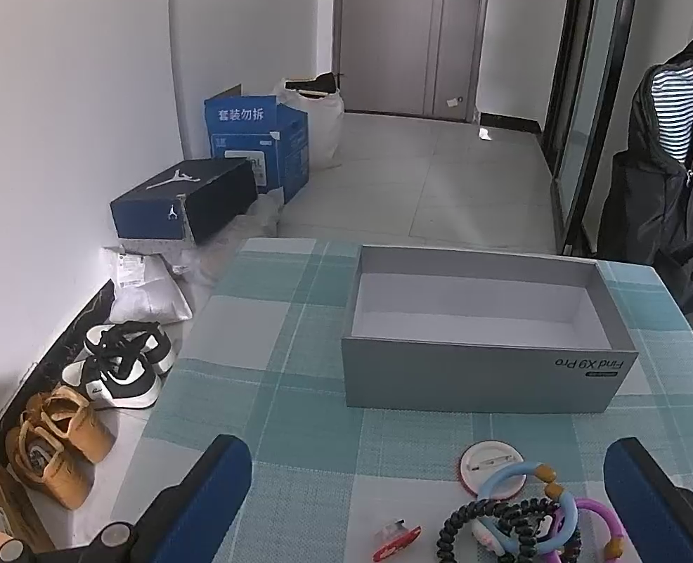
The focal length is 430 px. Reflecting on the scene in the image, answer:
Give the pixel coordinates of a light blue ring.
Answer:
(520, 494)

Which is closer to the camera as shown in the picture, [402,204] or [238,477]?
[238,477]

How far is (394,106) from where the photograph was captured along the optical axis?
244.0 cm

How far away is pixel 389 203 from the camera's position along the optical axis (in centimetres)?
147.6

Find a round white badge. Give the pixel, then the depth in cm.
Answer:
(481, 462), 23.1 cm

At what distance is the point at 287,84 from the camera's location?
5.045 feet

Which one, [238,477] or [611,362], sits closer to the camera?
[238,477]

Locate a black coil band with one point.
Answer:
(473, 554)

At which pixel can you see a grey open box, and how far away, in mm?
(481, 386), 248 mm

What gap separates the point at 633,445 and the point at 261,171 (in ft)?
4.72

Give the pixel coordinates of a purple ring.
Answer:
(587, 543)

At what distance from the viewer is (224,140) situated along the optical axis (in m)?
1.38

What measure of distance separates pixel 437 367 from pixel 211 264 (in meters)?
0.88

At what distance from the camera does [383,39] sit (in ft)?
7.30

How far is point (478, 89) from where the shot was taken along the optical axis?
2228 mm

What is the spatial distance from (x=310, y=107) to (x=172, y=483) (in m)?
1.49

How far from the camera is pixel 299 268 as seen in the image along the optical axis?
402mm

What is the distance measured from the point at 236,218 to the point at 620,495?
1137 mm

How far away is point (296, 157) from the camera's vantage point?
4.857 feet

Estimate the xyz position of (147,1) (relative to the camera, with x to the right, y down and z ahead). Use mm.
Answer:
(-584, -772, 924)

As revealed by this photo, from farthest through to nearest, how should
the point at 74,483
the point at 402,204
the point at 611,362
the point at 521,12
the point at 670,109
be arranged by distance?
the point at 521,12 > the point at 402,204 > the point at 74,483 > the point at 670,109 > the point at 611,362

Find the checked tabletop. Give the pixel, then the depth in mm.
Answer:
[286,406], 277 mm

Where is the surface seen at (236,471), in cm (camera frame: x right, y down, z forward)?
(-2.9, 4.6, 9.9)
